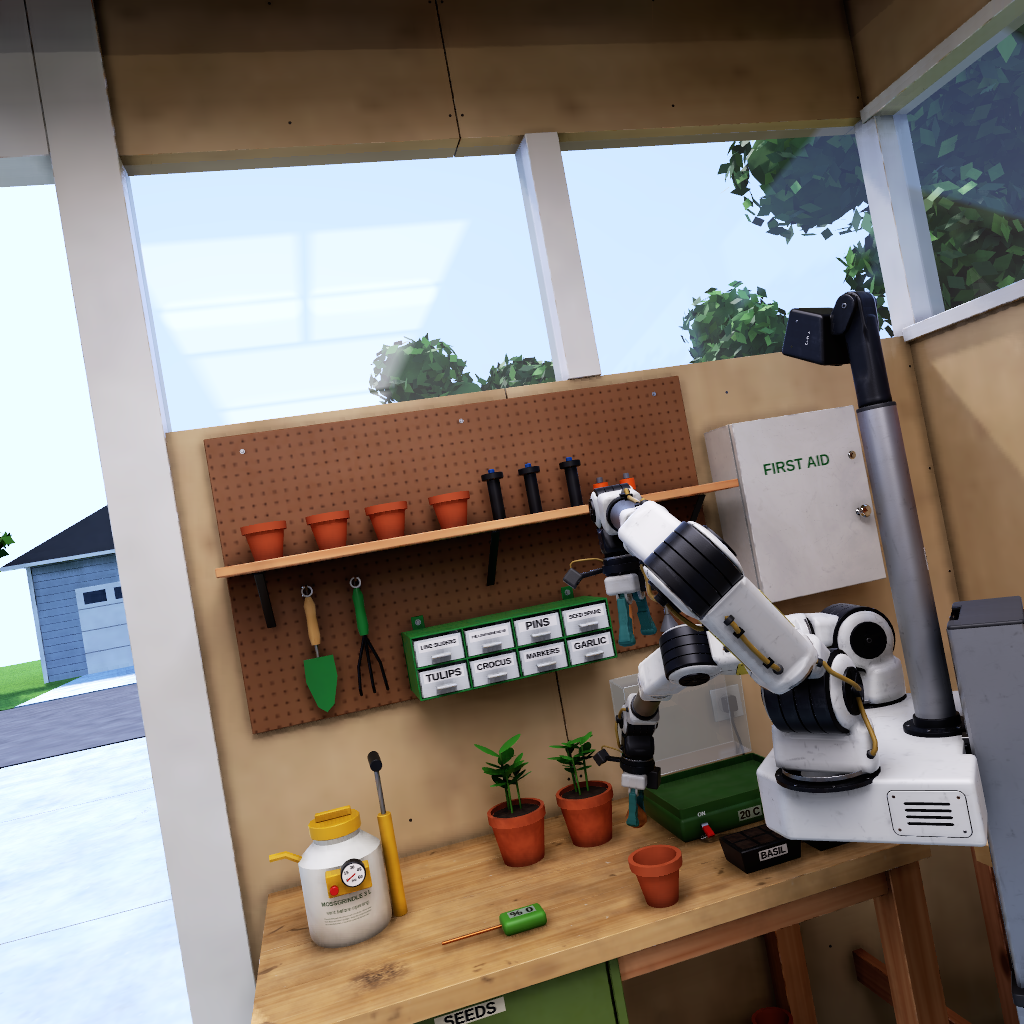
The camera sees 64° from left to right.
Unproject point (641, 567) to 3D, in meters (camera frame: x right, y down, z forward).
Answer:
(0.158, 0.068, 0.993)

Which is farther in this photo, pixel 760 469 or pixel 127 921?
pixel 127 921

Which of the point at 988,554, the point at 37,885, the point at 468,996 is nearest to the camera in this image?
the point at 468,996

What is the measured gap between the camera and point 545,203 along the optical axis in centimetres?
211.1

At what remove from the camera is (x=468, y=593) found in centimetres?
198.2

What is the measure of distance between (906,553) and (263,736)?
1.41 meters

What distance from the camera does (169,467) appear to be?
1.84 metres

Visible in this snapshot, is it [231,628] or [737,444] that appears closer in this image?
[231,628]

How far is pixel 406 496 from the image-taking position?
196.3 centimetres

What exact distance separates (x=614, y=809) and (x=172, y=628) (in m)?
1.12

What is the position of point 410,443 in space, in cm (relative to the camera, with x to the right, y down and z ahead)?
(-24.6, -16.6, 197.5)

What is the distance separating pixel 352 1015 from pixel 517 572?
1009 mm

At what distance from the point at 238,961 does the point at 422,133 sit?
2.00 meters

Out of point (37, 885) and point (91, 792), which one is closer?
point (37, 885)

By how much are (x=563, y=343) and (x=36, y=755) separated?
10.04 m

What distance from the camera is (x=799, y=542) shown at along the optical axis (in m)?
2.06

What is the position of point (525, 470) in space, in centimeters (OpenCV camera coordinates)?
(3.2, -9.9, 195.5)

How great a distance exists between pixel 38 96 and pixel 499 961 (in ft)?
6.67

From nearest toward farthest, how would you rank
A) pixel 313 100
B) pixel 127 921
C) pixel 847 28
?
pixel 313 100, pixel 847 28, pixel 127 921

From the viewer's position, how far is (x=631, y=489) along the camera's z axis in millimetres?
1193

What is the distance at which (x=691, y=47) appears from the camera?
2258 mm

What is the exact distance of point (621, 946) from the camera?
1393 millimetres

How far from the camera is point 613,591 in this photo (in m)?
1.21
